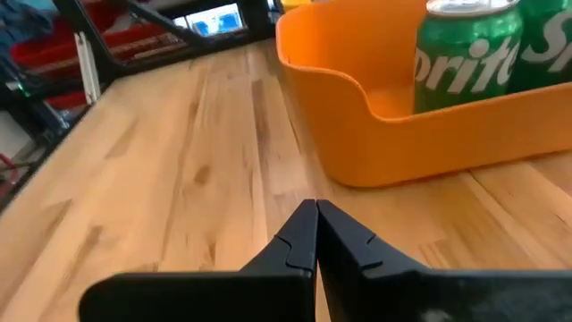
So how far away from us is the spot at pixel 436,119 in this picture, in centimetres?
I'd estimate 19.4 centimetres.
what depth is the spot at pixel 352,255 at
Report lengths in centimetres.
It's 6.4 centimetres away.
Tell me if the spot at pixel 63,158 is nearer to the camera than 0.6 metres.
yep
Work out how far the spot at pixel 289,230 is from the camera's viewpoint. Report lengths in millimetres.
78 millimetres from the camera.
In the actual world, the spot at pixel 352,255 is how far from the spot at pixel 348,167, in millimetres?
Somewhere around 174 millimetres.
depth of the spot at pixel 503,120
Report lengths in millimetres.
Depth: 200 millimetres.
